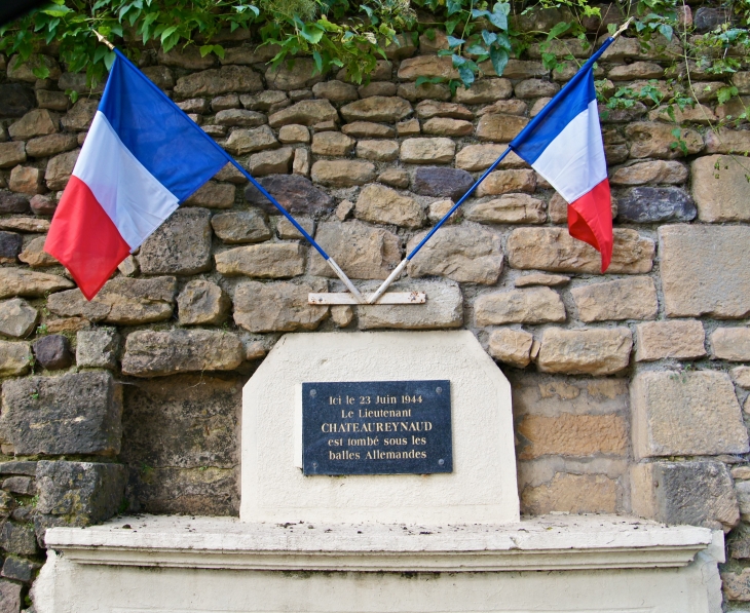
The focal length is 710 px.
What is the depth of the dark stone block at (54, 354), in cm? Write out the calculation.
Opposite edges: (34, 352), (71, 352)
Real size ≈ 13.7 cm
Apparent size = 71 − 34 = 37 px
Distance = focal length × real size ÷ apparent size = 710 × 13.7 ÷ 37 = 262.9 cm
